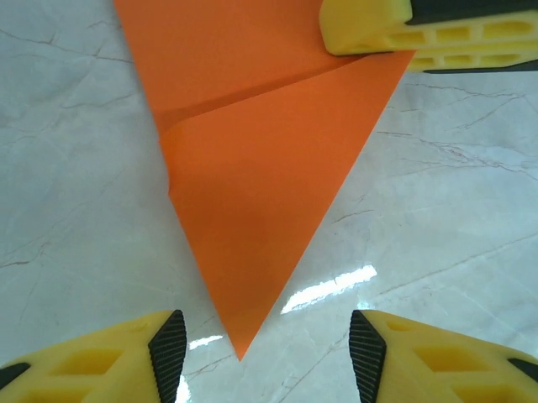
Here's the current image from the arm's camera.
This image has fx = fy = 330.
Give me the fingertip distance to the orange sheet seen at [277, 115]. [cm] Reply in plain English.
=> Approximately 7.1cm.
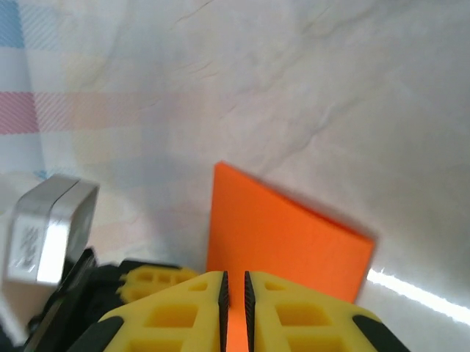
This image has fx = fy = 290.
Give me the fingertip distance to the orange sheet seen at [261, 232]. [cm] Reply in plain English.
=> Approximately 6.0cm.
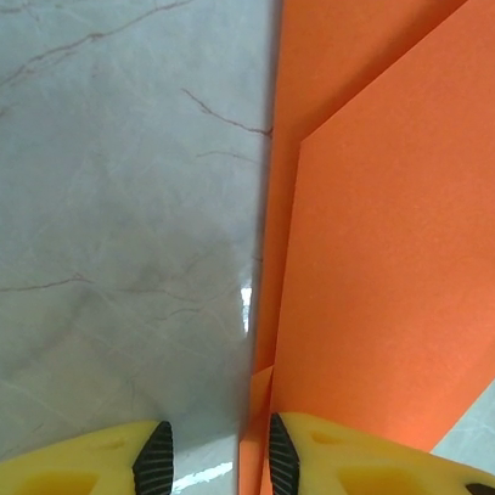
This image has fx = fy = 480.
Give me the fingertip distance to the orange sheet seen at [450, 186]. [cm] Reply in plain English.
=> Approximately 7.0cm.
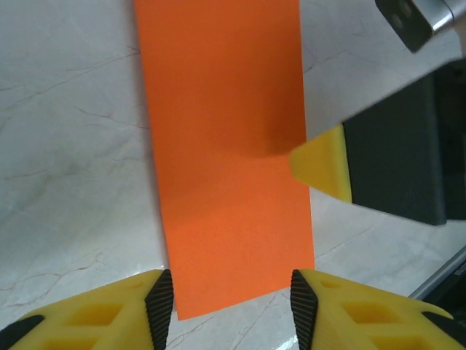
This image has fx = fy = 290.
Give me the fingertip distance to the orange sheet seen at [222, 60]. [cm] Reply in plain English.
=> Approximately 12.4cm.
